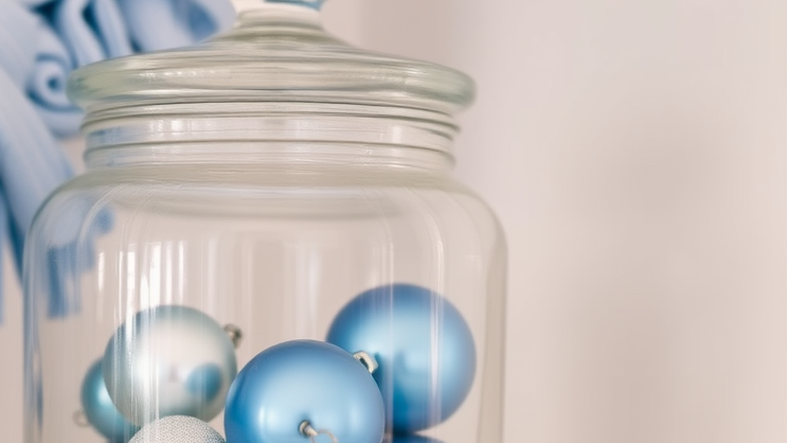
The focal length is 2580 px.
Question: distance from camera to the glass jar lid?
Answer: Estimated at 82.6 centimetres.

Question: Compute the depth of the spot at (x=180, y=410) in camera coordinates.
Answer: Close to 81.5 centimetres.

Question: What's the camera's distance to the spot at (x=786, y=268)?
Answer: I'd say 86.1 centimetres.

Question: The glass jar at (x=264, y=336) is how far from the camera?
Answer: Close to 86.4 centimetres.

